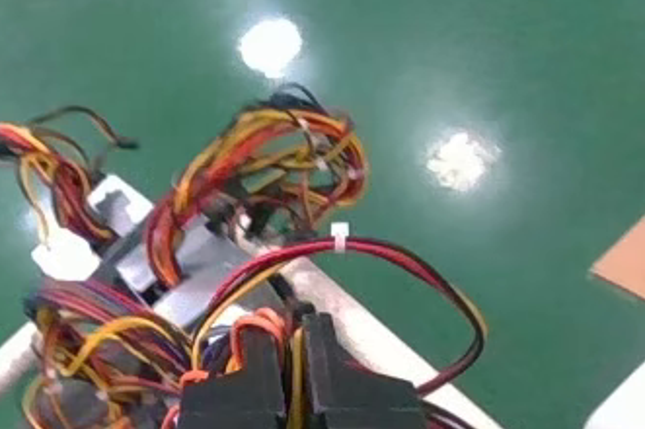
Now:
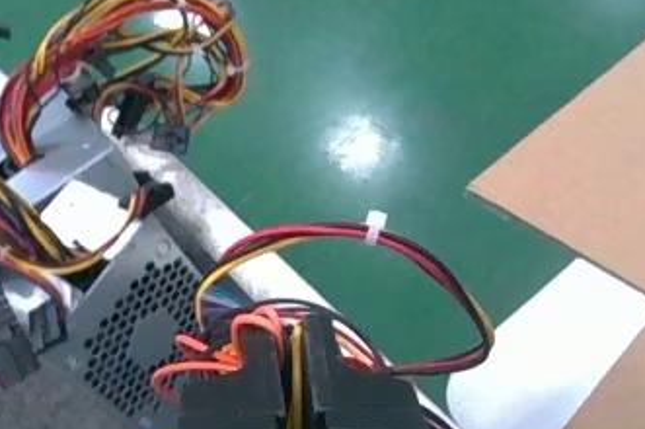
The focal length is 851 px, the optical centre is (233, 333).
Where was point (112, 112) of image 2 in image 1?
[243, 219]
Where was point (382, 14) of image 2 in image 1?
[475, 39]
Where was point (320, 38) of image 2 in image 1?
[414, 69]
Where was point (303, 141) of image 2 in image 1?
[405, 174]
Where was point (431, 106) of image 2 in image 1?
[534, 128]
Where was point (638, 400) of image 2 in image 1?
out of view
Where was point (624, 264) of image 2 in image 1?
out of view
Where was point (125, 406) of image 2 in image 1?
out of view
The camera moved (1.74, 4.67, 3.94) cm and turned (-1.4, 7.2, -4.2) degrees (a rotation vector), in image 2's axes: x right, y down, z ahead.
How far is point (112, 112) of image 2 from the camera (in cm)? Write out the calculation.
In image 1: (243, 219)
Lens distortion: small
With the camera's turn undone = (243, 219) rotated by (1.4, -7.2, 4.2) degrees = (145, 194)
Shift in y = 194 - 112 = 82 px
Pixels from centre = 194 - 333 = -139 px
Depth = (focal length × move down - pixels from centre × move ahead) / shift = (851 × 4.67 - (-139) × 3.94) / 82 = (3974.17 - (-547.66)) / 82 = 4521.83 / 82 = 55.1 cm
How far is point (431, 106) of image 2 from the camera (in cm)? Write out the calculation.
In image 1: (534, 128)
Lens distortion: small
With the camera's turn undone = (534, 128) rotated by (1.4, -7.2, 4.2) degrees = (434, 132)
Shift in y = 132 - 106 = 26 px
Pixels from centre = 132 - 333 = -201 px
Depth = (focal length × move down - pixels from centre × move ahead) / shift = (851 × 4.67 - (-201) × 3.94) / 26 = (3974.17 - (-791.94)) / 26 = 4766.11 / 26 = 183.3 cm
